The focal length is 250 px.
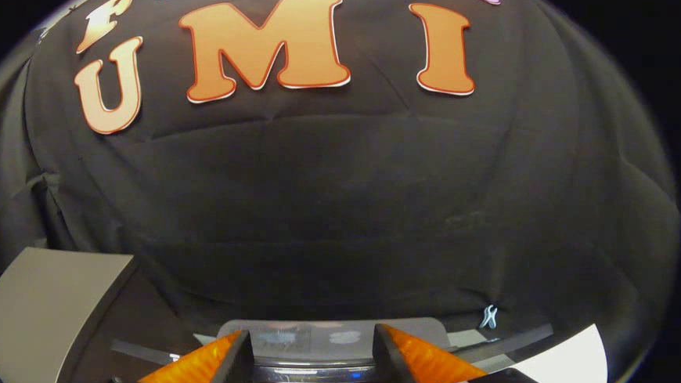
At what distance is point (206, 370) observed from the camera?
7.3 centimetres

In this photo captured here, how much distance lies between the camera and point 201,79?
47.8 cm

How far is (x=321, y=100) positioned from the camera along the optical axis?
0.549 metres

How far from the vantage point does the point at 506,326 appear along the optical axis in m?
0.917

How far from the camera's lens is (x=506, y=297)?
93.4 cm

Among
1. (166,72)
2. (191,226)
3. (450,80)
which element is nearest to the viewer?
(166,72)

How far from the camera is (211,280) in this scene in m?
0.728

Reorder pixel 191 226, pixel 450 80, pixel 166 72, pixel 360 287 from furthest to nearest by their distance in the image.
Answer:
pixel 360 287 → pixel 191 226 → pixel 450 80 → pixel 166 72

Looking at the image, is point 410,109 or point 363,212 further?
point 363,212

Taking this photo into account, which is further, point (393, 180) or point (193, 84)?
point (393, 180)

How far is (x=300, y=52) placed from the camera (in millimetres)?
489

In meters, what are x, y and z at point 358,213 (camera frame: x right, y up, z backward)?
(0.048, -0.067, -0.680)

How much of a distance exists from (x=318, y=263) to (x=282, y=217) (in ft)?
0.683

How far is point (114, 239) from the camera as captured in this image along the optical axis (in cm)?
63.0

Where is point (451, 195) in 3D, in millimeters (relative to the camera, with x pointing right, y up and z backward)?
(327, -2, -694)

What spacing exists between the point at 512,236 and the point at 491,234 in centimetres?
13.0

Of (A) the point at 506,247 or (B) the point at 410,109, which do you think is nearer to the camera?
(B) the point at 410,109

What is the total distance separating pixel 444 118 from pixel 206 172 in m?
0.635

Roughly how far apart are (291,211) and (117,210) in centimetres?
60.7

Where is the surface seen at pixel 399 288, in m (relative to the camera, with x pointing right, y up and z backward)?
(0.221, -0.388, -0.823)

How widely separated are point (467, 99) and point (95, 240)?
4.567 ft

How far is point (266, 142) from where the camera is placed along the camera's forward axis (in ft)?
1.882

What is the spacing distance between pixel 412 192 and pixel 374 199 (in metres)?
0.111
